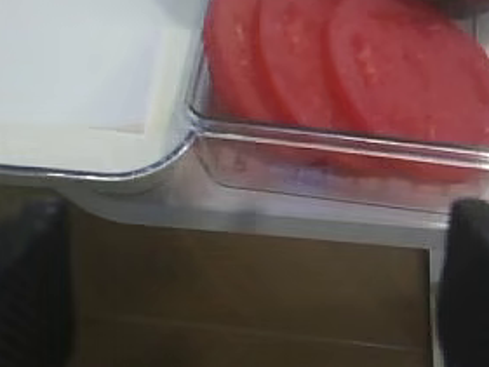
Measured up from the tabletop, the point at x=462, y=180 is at 2.8 cm.
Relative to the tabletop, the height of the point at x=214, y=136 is 4.3 cm.
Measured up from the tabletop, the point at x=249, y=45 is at 4.8 cm.
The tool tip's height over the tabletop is 16.3 cm.
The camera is 27.7 cm above the tabletop.
